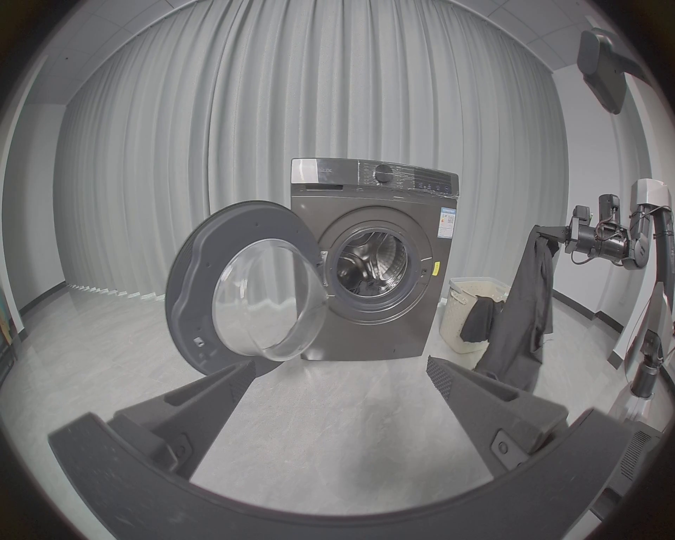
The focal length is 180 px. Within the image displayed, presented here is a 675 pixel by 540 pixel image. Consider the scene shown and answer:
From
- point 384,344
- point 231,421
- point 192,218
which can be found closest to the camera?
point 231,421

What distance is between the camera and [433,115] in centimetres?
87.3

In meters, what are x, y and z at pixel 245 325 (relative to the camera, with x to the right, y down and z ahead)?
(-0.180, 0.110, 0.328)

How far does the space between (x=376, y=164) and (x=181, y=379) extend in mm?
1178

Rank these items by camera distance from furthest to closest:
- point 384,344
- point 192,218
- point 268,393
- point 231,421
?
point 192,218 → point 384,344 → point 268,393 → point 231,421

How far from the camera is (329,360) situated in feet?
2.62

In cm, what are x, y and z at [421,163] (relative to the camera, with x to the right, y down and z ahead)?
(54.9, -68.7, 101.4)

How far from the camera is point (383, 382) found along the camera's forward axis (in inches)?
27.65

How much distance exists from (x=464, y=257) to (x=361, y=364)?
110.6 cm

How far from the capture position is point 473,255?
1267mm

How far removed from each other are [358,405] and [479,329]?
2.103 feet

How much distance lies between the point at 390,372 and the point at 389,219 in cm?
66.4

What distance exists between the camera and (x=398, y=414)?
55.4cm

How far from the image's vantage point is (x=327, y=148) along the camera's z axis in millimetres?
958

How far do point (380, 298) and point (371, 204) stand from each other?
38.7 centimetres

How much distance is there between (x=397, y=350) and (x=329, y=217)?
666 mm

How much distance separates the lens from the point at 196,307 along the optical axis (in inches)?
10.97

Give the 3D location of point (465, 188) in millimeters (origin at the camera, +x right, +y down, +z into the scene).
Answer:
(938, -585, 1090)

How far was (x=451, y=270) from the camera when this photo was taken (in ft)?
4.25

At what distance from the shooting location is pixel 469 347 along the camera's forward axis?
30.93 inches

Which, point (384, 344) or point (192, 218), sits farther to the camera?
point (192, 218)

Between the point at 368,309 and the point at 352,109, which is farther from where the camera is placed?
the point at 352,109
